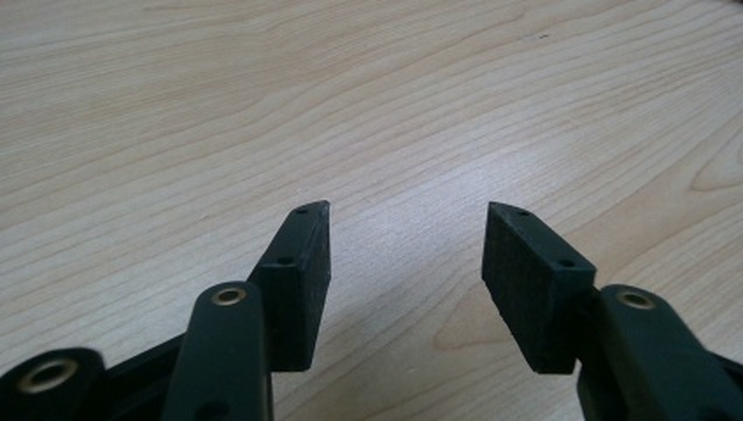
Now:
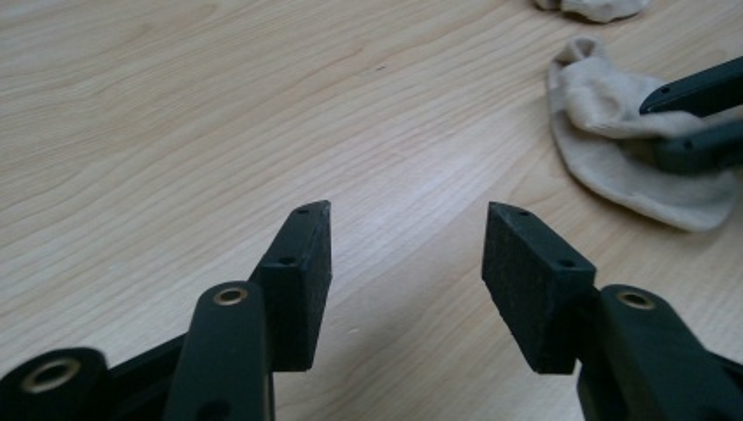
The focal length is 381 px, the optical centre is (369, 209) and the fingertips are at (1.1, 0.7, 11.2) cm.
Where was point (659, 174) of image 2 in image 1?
out of view
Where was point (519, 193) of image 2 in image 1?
[704, 176]
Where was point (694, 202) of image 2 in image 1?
out of view
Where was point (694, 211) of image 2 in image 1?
out of view
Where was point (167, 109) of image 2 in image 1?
[336, 51]
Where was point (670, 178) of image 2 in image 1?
out of view
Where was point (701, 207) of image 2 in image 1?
out of view
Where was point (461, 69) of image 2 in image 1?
[630, 45]
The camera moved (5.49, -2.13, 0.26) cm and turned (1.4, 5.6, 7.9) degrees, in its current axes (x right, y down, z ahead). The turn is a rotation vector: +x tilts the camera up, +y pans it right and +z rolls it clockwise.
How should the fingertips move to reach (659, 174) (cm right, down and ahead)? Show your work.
In image 1: out of view, so can't triangulate
Estimated depth ≈ 16.5 cm
Right of the camera = (x - centre x) · depth / focal length = (659 - 369) · 16.5 / 381 = 12.6 cm
Down from the camera = (y - centre y) · depth / focal length = (174 - 209) · 16.5 / 381 = -1.5 cm
From the fingertips = (right, down, depth) - fingertips = (12.6, -1.5, 16.5) - (1.1, 0.7, 11.2) = (11.5, -2.2, 5.3) cm
Would closing now pinch that exact spot? no
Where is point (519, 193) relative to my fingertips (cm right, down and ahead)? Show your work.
In image 1: (704, 176)
Lens distortion: small
Corrected for the turn = (704, 176) rotated by (-1.4, -5.6, -7.9) degrees = (636, 148)
Disparity in x = 636 - 519 = 117 px
Pixels from centre = 636 - 369 = 267 px
Depth = (focal length · move right - pixels from centre · move ahead) / disparity = (381 · 5.49 - 267 · 0.26) / 117 = (2091.69 - 69.42) / 117 = 2022.27 / 117 = 17.3 cm
Right of the camera = (x - centre x) · depth / focal length = (519 - 369) · 17.3 / 381 = 6.8 cm
Down from the camera = (y - centre y) · depth / focal length = (193 - 209) · 17.3 / 381 = -0.7 cm
From the fingertips = (right, down, depth) - fingertips = (6.8, -0.7, 17.3) - (1.1, 0.7, 11.2) = (5.7, -1.4, 6.1) cm
Would closing now pinch that exact spot? no
